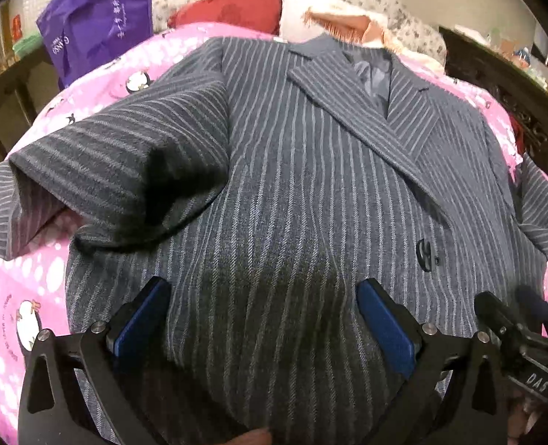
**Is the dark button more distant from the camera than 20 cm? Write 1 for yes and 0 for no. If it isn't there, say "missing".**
0

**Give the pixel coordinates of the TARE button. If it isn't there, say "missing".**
missing

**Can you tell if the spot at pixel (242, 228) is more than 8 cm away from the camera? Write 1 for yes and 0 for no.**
1

